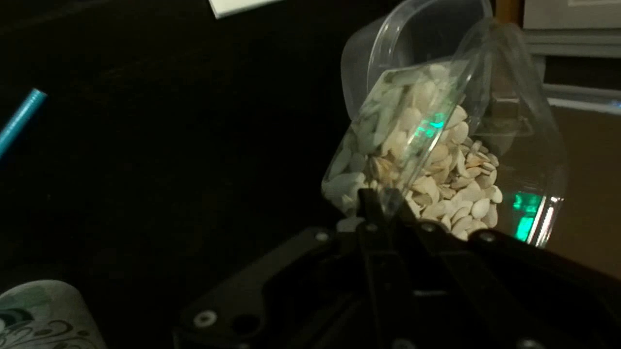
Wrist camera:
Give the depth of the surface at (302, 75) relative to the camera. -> 0.339 m
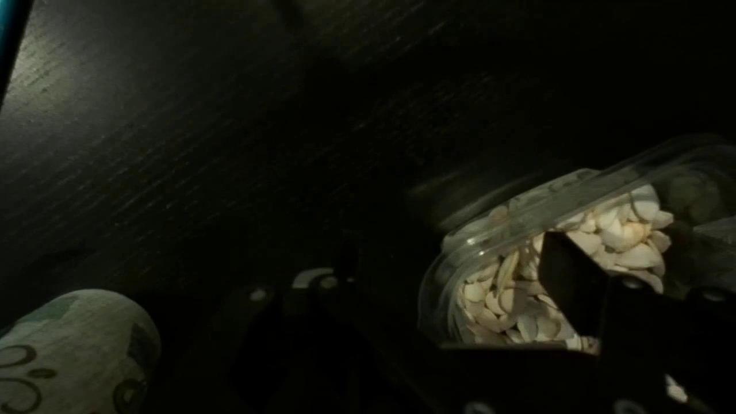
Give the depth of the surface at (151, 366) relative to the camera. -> 0.205 m
